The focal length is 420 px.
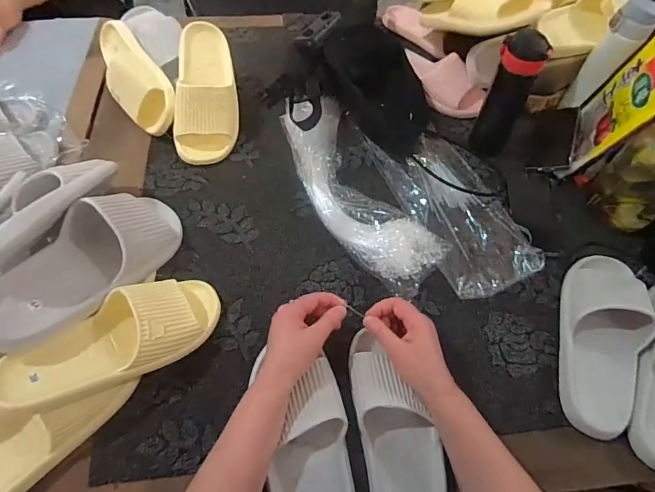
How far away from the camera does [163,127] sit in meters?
0.736

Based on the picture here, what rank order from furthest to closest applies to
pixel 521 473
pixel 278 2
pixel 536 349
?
pixel 278 2 → pixel 536 349 → pixel 521 473

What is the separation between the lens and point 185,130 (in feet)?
2.356

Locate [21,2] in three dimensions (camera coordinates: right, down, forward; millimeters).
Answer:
(-666, -534, 940)

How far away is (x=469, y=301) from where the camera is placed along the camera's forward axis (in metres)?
0.606

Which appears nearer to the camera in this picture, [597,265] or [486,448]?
[486,448]

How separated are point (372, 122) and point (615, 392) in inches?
21.87

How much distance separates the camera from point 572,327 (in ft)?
1.863

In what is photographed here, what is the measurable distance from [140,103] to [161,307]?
1.296 ft

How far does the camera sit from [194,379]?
55.4 centimetres

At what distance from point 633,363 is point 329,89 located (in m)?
0.629

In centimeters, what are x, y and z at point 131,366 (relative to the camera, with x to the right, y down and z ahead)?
(-22.2, 13.6, 49.6)

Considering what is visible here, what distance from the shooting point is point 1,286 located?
48.9 cm

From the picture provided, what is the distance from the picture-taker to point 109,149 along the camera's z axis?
75.6 cm

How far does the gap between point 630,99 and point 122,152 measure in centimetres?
84.7

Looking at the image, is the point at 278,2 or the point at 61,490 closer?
the point at 61,490

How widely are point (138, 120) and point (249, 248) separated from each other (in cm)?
31.6

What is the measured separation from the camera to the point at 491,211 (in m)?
0.678

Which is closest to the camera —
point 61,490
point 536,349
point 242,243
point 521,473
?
point 521,473

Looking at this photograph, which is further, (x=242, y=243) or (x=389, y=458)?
(x=242, y=243)

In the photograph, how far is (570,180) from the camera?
2.324 ft

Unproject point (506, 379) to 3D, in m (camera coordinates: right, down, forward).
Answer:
(0.241, 0.178, 0.558)

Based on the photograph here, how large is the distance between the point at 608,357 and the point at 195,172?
0.683 meters
